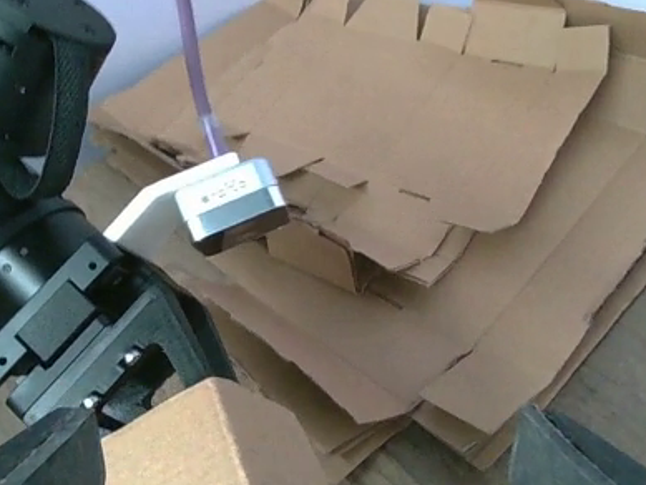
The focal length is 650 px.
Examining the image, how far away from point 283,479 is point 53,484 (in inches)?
5.49

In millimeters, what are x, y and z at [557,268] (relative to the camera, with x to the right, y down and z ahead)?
(170, 18, 479)

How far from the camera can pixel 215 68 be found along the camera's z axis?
70.9 cm

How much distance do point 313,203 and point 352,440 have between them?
22.3 centimetres

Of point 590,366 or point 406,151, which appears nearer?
point 590,366

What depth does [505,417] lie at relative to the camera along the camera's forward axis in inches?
15.38

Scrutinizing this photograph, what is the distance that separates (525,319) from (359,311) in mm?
117

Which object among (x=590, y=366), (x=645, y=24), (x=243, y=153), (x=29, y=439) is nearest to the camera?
(x=29, y=439)

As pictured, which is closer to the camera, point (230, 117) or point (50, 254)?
point (50, 254)

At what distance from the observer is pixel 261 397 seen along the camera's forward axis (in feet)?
0.775

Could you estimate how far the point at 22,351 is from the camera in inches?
8.81

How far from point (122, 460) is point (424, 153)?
1.386 ft

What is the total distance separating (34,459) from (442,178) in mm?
496

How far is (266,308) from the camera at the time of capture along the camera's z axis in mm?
497

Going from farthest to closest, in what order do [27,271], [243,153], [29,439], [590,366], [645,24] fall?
[243,153]
[645,24]
[590,366]
[27,271]
[29,439]

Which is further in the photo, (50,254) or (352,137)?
(352,137)

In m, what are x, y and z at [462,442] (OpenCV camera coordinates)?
(0.084, 0.121, 0.402)

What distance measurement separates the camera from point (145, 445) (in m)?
0.205

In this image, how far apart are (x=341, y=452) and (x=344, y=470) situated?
0.53 inches

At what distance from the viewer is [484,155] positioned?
54.7cm

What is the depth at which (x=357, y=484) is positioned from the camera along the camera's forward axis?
0.419 meters

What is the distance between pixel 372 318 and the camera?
484 millimetres

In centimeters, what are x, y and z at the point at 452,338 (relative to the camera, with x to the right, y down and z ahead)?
(9.1, 6.7, 46.2)
